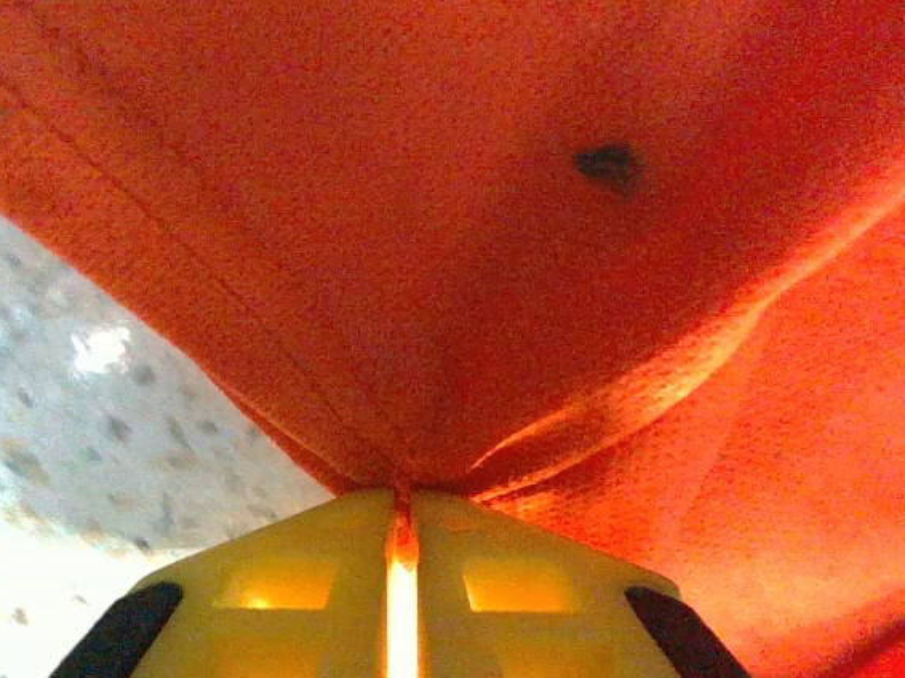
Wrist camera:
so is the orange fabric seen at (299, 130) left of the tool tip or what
yep
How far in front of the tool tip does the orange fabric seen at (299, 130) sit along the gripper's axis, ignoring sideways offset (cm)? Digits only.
0.6
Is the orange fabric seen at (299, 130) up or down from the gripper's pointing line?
up
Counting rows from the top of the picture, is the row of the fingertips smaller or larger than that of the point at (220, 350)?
larger
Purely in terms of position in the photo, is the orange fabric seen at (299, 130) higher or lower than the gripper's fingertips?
higher
